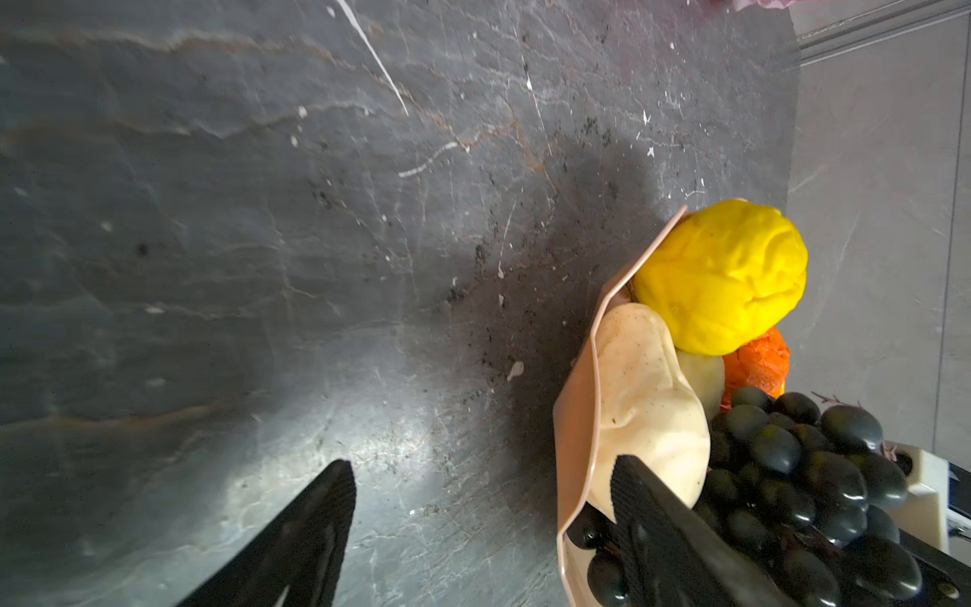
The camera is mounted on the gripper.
What lateral offset do the fingertips have to make up to be aligned with the yellow lemon? Use a full sentence. Centering the tool tip on the yellow lemon calls for a sideways translation of 0.102 metres right.
How far do you have to raise or lower the gripper, in its own frame, to point straight at the yellow lemon? Use a full sentence. For the arm to point straight at the yellow lemon, its up/down shift in the gripper's own frame is 0.027 metres up.
